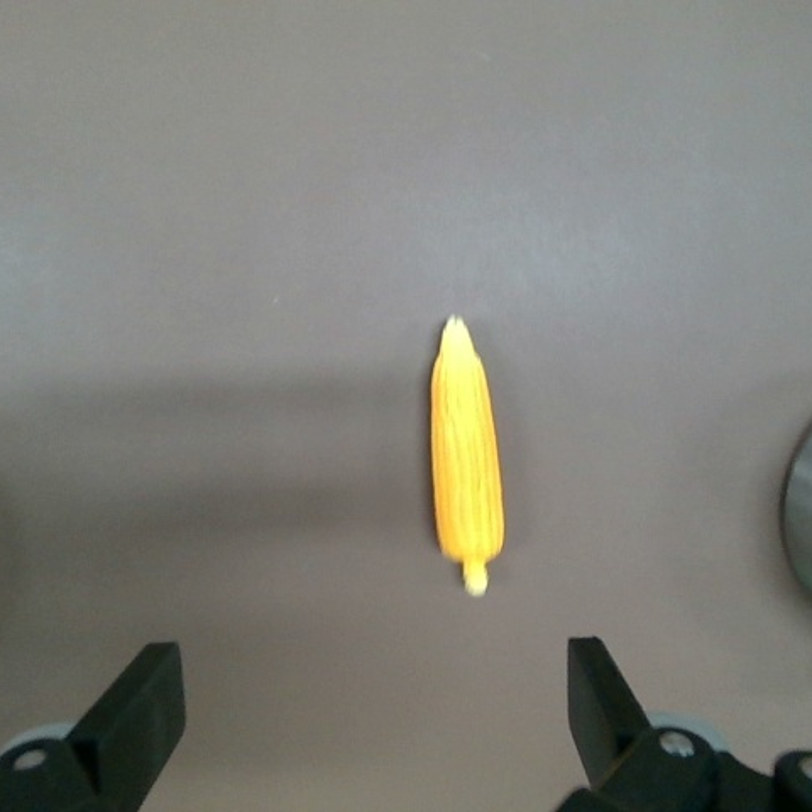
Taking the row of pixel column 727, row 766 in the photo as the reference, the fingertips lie above it.
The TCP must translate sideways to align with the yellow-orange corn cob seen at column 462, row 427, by 1.7 inches to the right.
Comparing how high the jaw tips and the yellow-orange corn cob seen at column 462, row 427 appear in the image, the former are lower.
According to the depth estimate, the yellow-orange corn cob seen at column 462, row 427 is 18.7 inches from the camera.
